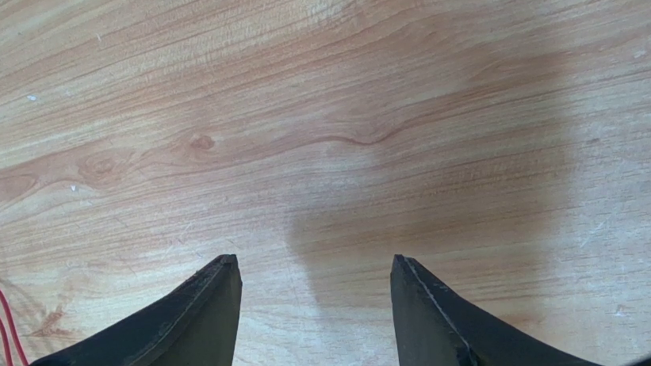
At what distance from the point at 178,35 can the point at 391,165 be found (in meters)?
0.087

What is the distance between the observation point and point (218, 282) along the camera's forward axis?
0.119m

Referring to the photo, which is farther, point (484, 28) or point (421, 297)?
point (484, 28)

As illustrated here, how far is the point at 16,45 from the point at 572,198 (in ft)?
0.692

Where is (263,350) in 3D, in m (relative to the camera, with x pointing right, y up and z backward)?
(-0.022, -0.060, -0.179)

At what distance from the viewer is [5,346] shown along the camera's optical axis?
0.737ft

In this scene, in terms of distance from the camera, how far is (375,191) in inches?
6.29

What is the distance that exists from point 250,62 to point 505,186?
89 mm

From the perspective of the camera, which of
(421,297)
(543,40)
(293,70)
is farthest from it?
(293,70)

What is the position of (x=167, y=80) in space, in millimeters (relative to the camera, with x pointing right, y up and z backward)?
(-56, 36, -182)

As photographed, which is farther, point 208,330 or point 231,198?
point 231,198

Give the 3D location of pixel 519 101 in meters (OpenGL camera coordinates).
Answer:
(0.054, 0.023, -0.143)

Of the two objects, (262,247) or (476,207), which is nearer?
(476,207)

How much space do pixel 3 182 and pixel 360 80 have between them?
162 mm

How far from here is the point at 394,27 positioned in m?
0.153

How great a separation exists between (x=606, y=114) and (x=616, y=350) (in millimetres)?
65

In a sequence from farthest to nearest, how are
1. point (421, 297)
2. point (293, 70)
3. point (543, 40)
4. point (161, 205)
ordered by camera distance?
point (161, 205) → point (293, 70) → point (543, 40) → point (421, 297)

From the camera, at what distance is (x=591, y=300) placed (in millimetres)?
141

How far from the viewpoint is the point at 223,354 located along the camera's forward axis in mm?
123

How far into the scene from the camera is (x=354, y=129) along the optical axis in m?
0.160

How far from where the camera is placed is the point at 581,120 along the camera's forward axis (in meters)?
0.139

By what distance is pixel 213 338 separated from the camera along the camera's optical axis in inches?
4.44

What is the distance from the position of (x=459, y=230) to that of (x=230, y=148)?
8.0 centimetres
